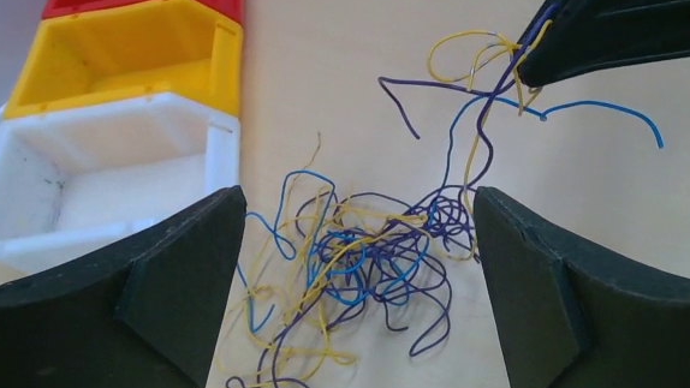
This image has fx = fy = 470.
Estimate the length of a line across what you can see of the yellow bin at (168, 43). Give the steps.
True size ≈ 18.4 cm
Opposite edges: (29, 56), (240, 55)
Size in the image = √((240 - 29)² + (56 - 55)²) = 211 px
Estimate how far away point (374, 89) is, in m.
0.46
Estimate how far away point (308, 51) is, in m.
0.50
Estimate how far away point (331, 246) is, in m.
0.37
